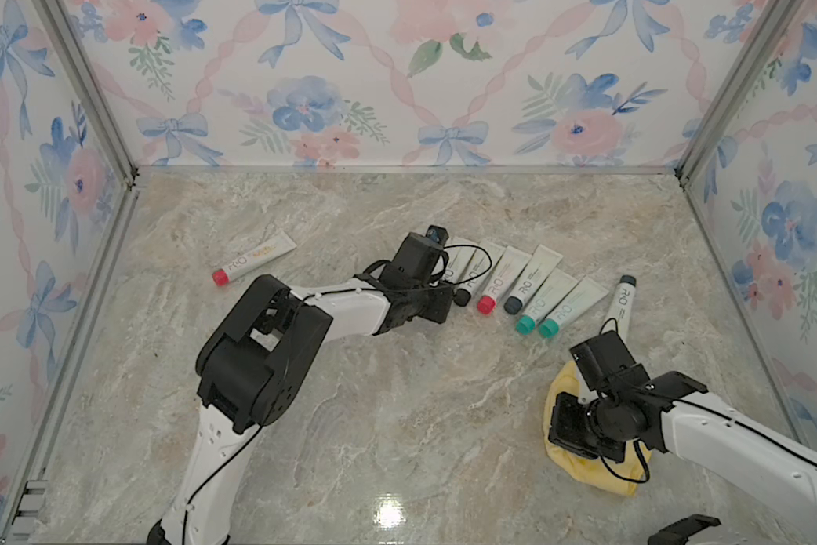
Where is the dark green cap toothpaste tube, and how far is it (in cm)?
(545, 259), 109.0 cm
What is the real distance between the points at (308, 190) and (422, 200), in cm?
23.4
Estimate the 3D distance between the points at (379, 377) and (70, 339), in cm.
55.4
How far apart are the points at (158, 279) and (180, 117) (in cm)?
33.1
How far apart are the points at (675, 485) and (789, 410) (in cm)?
28.6
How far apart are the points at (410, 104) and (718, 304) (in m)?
0.666
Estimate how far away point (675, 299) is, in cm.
103.8
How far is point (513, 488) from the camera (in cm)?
84.1
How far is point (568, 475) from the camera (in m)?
0.846
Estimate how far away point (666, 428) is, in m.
0.607
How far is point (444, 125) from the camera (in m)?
1.188
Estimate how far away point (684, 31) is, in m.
1.021
